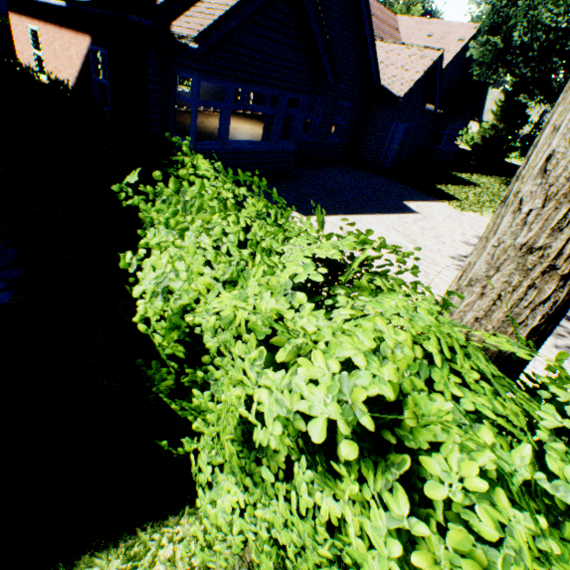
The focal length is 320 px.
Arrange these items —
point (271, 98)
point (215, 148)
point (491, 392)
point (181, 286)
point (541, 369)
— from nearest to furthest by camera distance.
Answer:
point (491, 392) < point (181, 286) < point (541, 369) < point (215, 148) < point (271, 98)

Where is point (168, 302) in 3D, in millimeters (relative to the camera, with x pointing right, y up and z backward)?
(-693, -102, -1918)

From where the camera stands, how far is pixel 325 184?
11.4 m

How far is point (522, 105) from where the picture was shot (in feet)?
73.9

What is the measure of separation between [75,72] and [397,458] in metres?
13.2

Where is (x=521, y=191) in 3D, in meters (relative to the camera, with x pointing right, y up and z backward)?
(1.18, 0.47, -1.54)

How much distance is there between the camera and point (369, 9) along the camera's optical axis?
10724 millimetres

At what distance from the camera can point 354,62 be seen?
40.4 ft

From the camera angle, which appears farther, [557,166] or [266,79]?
[266,79]

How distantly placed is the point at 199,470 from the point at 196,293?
6.43ft

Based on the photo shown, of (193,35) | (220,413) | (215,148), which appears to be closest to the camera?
(220,413)

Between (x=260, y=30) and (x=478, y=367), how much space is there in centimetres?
911

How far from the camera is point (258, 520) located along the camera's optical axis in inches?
70.5

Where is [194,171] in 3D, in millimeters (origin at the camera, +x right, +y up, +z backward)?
(-854, 1077, -2982)

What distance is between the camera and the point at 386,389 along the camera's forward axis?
103 centimetres

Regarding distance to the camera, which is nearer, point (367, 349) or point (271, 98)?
point (367, 349)

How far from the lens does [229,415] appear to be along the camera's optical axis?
1860mm

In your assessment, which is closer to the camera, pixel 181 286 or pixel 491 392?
pixel 491 392

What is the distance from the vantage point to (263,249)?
85.4 inches

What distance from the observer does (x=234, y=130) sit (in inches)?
643

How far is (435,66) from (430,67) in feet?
4.39

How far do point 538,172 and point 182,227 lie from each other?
5.90 ft

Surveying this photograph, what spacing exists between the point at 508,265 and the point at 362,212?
8.41 metres
